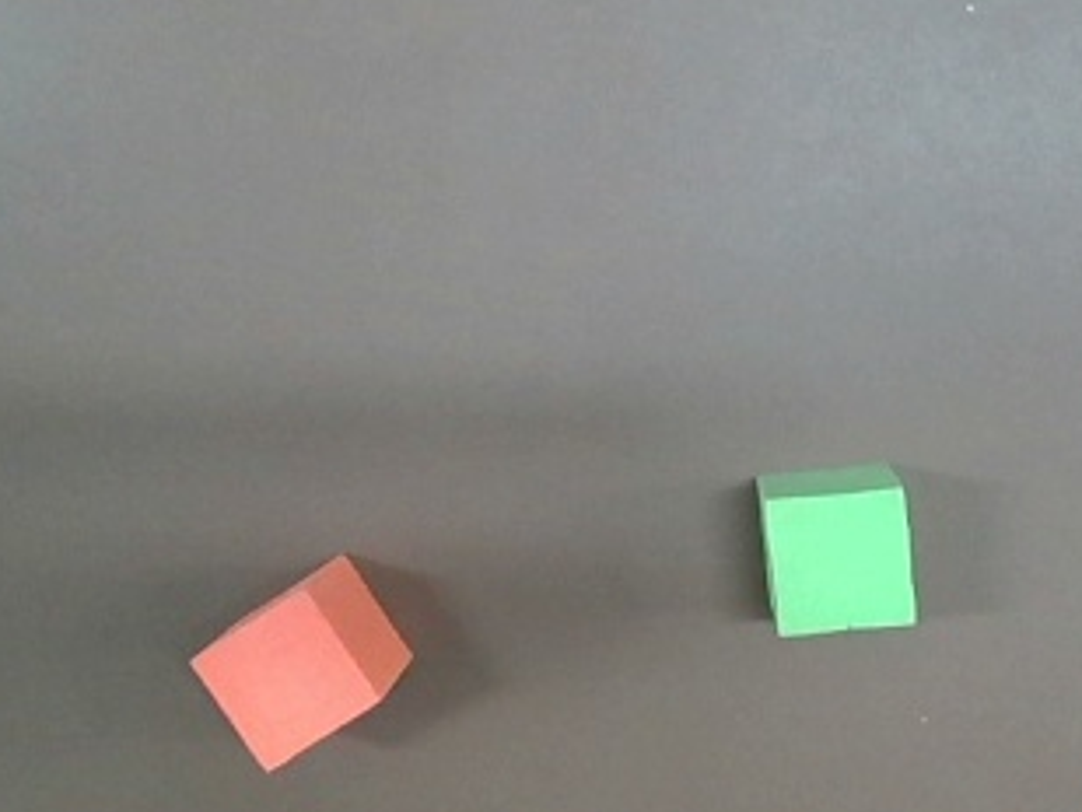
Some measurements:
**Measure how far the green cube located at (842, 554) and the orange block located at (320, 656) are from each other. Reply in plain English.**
Between the green cube located at (842, 554) and the orange block located at (320, 656), the distance is 22.7 cm.

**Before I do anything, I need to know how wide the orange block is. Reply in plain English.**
The orange block is roughly 7.7 cm across.

